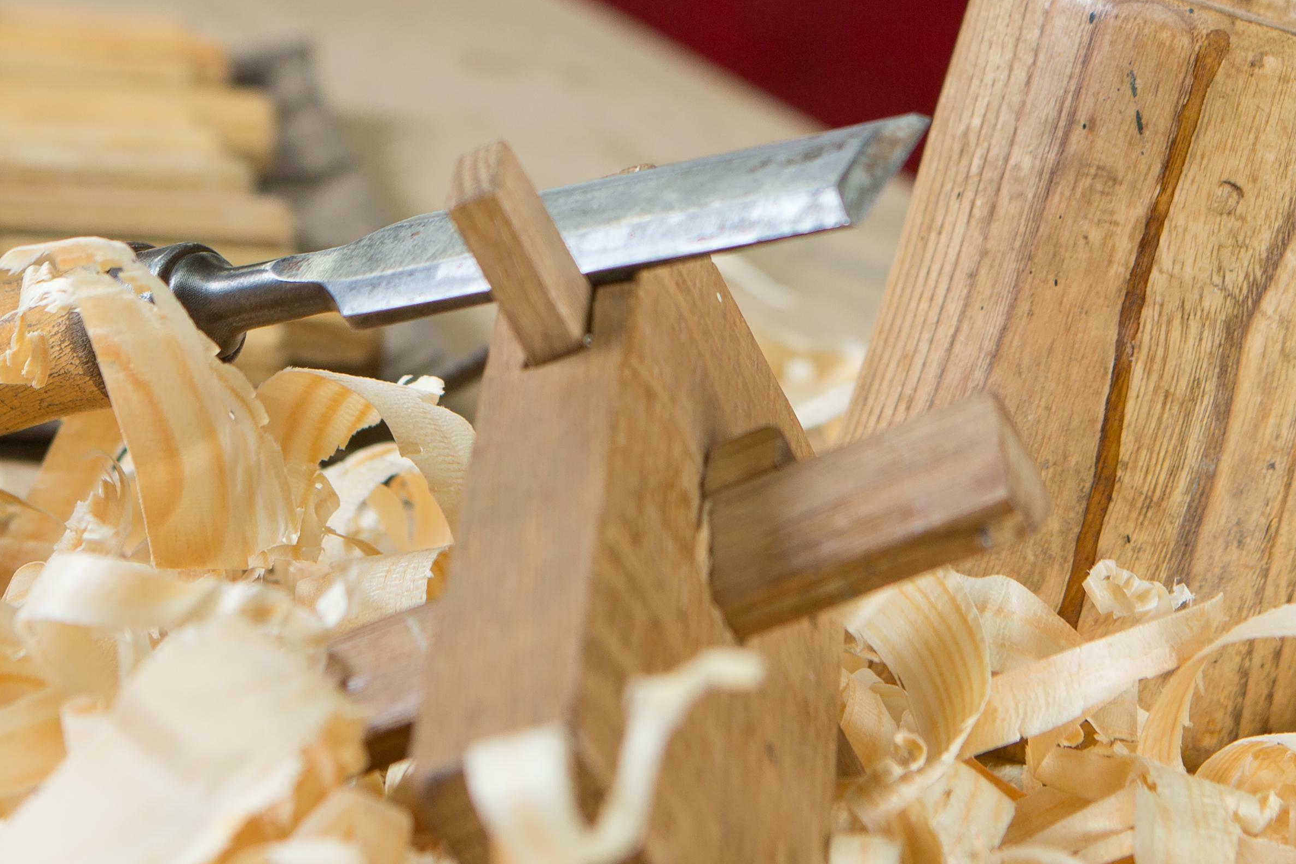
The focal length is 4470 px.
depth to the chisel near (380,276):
92 cm
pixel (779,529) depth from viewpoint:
86 cm
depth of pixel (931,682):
93 cm
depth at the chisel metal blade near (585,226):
88 cm
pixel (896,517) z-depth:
84 cm
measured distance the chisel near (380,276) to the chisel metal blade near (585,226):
6 cm
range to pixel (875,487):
84 cm
